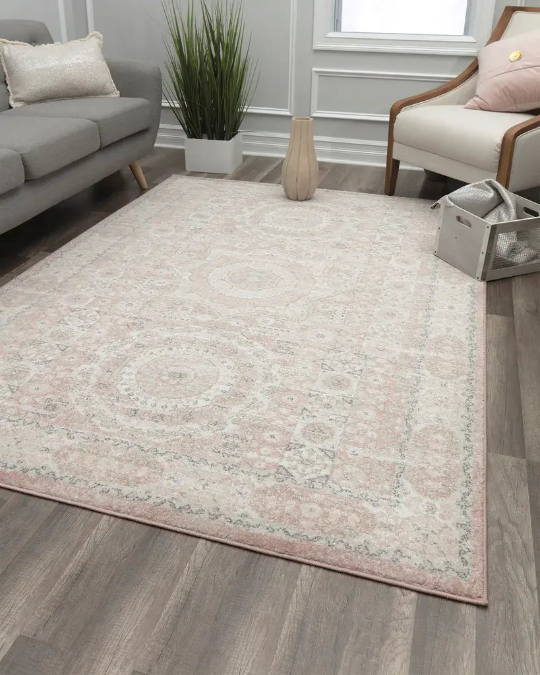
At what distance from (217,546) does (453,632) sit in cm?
46

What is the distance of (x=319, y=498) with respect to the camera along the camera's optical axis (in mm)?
1378

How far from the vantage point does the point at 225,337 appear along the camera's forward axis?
1997mm

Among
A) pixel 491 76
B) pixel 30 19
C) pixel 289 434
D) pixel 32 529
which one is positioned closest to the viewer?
pixel 32 529

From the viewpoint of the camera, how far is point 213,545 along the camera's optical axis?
1.28m

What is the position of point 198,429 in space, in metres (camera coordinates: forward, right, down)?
(1.58, -0.17, 0.22)

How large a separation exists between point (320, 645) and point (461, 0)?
370 centimetres

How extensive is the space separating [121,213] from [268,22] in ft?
5.53

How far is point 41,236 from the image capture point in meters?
2.81

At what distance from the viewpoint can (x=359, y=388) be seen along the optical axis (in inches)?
69.2

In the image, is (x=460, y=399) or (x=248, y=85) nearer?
(x=460, y=399)

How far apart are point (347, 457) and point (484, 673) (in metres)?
0.55

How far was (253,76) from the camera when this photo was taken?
4.04 m

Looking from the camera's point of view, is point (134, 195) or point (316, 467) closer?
point (316, 467)

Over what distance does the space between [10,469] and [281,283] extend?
47.8 inches

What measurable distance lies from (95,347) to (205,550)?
86 centimetres

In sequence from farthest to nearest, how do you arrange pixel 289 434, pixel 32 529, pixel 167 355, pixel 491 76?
pixel 491 76 > pixel 167 355 > pixel 289 434 > pixel 32 529

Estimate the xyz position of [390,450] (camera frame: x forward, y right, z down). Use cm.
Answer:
(153, 28, 27)

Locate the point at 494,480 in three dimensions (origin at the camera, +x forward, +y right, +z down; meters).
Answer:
(1.44, 0.50, 0.32)

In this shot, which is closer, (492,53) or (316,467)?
(316,467)

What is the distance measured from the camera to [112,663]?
1051 mm

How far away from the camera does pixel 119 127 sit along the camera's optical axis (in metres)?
3.06

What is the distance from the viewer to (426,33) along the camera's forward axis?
3812 mm
